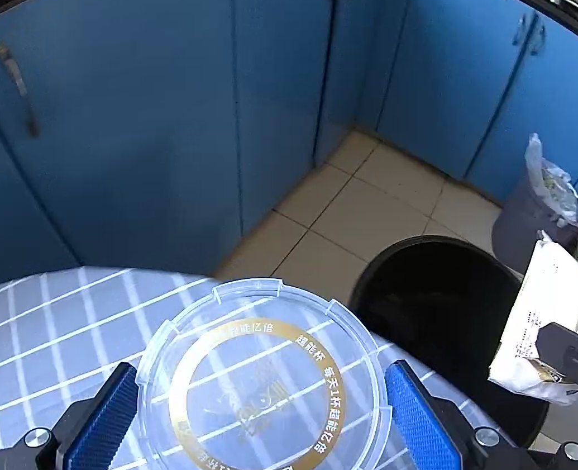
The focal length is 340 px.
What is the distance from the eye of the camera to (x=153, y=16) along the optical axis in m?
0.333

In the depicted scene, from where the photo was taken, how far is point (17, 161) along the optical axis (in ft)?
0.890

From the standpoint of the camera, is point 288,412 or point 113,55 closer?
point 288,412

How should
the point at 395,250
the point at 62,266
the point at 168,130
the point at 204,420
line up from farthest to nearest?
the point at 168,130
the point at 62,266
the point at 395,250
the point at 204,420

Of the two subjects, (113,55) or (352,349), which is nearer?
(352,349)

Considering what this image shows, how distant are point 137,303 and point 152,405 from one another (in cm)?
8.7

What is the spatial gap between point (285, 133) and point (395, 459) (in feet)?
2.512

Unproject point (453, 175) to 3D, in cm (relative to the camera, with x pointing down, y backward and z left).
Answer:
(-23.6, -118.0, -61.6)

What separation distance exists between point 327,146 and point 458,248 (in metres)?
0.854

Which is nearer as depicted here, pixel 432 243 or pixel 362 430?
pixel 362 430

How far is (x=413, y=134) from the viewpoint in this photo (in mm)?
1181

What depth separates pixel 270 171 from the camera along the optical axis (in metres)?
0.847

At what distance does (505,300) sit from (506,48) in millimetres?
879

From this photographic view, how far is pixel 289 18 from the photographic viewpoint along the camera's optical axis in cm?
57.3

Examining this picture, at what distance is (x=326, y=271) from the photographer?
916mm

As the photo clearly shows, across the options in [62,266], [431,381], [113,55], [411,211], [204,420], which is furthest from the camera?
[411,211]

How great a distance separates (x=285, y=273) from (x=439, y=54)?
2.758ft

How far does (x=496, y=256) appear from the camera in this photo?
1020 mm

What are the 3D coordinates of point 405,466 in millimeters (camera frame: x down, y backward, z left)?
(106, -129, -58)

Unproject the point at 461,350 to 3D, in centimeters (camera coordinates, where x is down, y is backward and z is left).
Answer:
(14.1, -39.1, -22.7)

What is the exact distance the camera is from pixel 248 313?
11.1 centimetres

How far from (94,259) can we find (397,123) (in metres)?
1.102

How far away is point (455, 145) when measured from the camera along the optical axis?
1094 millimetres
